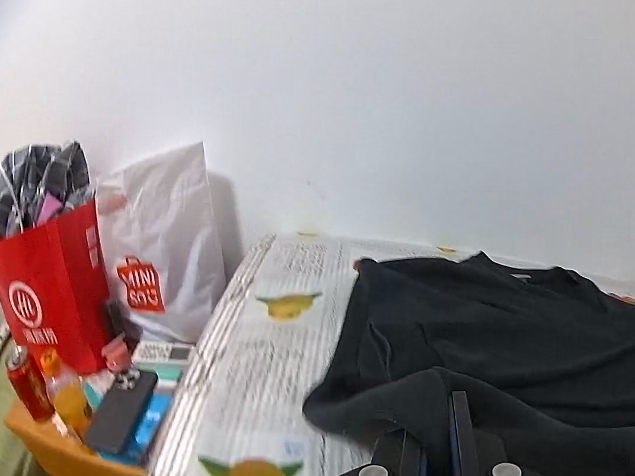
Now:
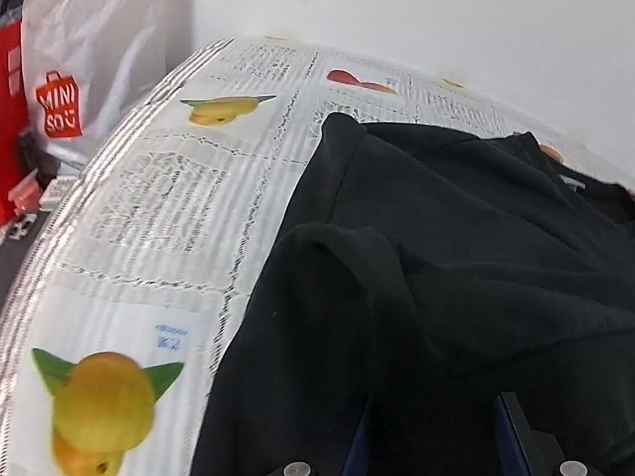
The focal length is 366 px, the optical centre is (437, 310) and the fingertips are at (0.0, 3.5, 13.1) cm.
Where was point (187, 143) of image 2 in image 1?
[271, 332]
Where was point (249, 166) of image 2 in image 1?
[318, 347]
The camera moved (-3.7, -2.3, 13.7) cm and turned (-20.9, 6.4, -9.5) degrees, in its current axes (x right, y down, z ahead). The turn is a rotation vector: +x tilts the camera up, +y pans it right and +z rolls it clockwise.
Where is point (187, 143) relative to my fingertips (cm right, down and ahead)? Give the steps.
Same point in image 1: (271, 332)
Lens distortion: too large to triangulate
Estimated depth ~ 19.2 cm
Right of the camera ~ -17.5 cm
Down from the camera ~ -11.7 cm
Offset = (right, down, depth) - fingertips = (-17.5, -11.7, 19.2) - (0.0, 3.5, 13.1) = (-17.5, -15.2, 6.1) cm
Would the fingertips close on that exact spot? no
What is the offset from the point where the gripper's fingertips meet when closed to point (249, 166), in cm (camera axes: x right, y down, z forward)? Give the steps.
Same point in image 1: (318, 347)
Lens distortion: too large to triangulate
Estimated depth ~ 20.6 cm
Right of the camera ~ -12.4 cm
Down from the camera ~ -9.6 cm
Offset = (right, down, depth) - fingertips = (-12.4, -9.6, 20.6) - (0.0, 3.5, 13.1) = (-12.4, -13.1, 7.5) cm
Would the fingertips close on that exact spot? no
